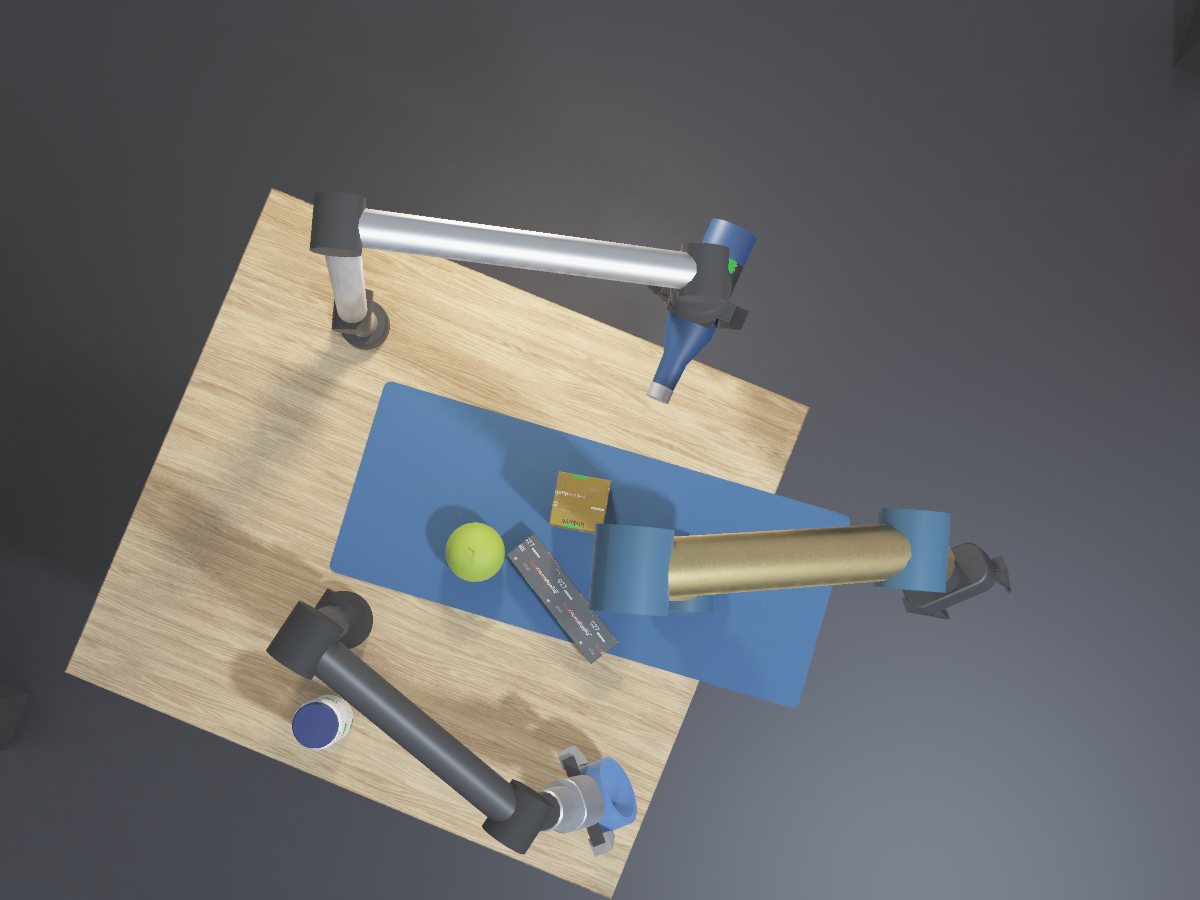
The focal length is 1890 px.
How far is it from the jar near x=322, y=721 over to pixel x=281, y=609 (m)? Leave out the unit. 0.22
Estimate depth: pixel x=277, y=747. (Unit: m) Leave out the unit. 2.64
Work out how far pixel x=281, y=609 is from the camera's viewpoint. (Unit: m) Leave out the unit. 2.65
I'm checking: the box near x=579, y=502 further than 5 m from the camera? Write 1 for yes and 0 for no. 0
